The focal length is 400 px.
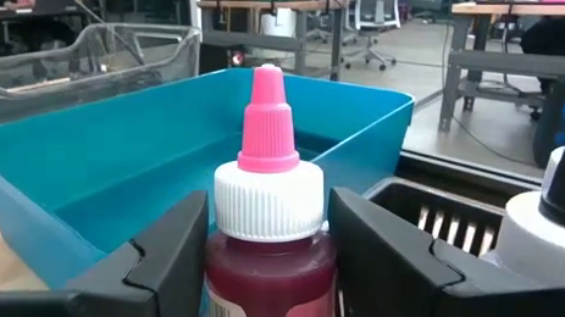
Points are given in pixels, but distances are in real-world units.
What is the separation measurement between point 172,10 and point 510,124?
398.8cm

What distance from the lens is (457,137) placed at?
2.702 metres

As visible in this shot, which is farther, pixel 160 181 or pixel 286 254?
pixel 160 181

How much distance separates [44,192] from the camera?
262 millimetres

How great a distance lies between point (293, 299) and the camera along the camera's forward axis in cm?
9.0

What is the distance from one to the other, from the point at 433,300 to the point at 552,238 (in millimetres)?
44

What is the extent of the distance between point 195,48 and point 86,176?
0.163 m

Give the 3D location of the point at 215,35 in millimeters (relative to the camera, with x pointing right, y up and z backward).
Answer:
(-596, 1087, -3431)

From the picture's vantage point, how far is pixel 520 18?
263.0 centimetres

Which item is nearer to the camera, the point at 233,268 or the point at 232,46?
the point at 233,268

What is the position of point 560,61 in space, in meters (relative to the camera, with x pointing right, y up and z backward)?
(1.513, 0.534, -2.301)

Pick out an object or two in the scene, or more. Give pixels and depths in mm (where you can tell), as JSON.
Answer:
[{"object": "white cap", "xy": [270, 203], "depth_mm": 89}, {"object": "clear tub", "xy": [34, 85]}]

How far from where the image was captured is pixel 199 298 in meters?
0.089

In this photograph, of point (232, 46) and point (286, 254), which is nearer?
point (286, 254)

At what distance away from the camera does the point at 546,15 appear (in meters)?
2.412

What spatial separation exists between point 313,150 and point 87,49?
27.6 cm

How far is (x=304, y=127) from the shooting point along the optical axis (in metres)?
0.368

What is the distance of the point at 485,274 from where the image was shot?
67 millimetres
